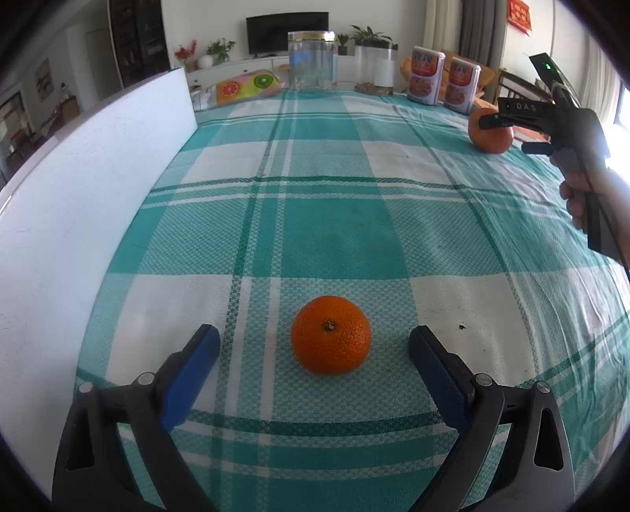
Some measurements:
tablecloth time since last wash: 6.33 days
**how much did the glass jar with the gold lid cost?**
can't tell from the photo

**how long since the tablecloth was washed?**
6.33 days

**What distance separates the orange at (331, 335) from the camera?**
3.5 inches

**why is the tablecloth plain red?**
It isn't, the cloth is a teal and white plaid.

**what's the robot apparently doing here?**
It looks like a gripper is moving in to pick up a small orange fruit from the table.

**How far off is the spot at pixel (269, 209) from whoever took this picture?**
6.6 inches

